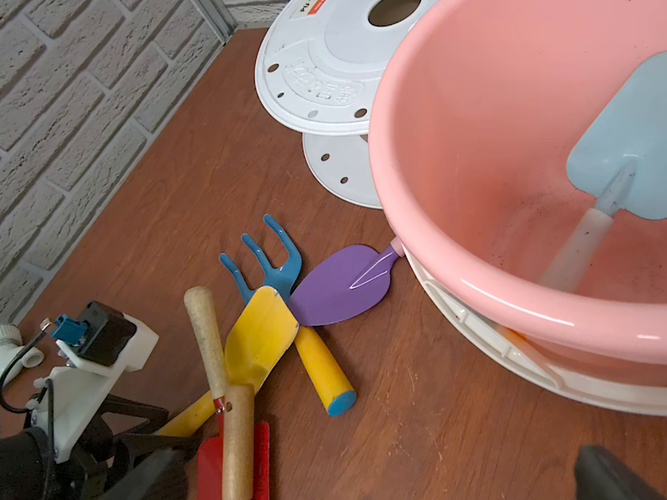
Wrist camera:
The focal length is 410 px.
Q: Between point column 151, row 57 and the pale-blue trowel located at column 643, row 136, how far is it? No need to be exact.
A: 76 centimeters
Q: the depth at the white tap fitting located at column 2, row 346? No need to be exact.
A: 54 centimeters
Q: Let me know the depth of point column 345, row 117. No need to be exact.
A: 34 centimeters
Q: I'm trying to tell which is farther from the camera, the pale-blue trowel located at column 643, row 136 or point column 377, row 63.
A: point column 377, row 63
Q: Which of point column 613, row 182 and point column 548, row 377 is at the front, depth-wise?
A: point column 548, row 377
